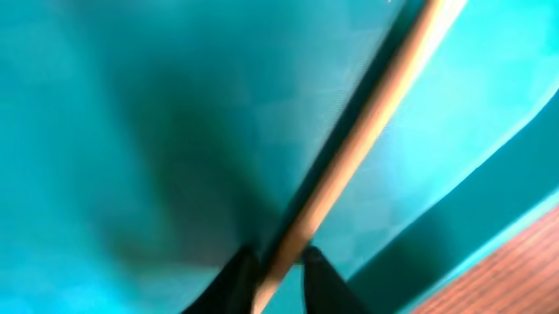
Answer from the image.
The wooden chopstick at (367, 131) appears at a camera distance of 73 mm.
From the lens, the surface at (425, 239) is about 99 mm away.
The scene depth at the surface at (518, 52) is 73 mm.
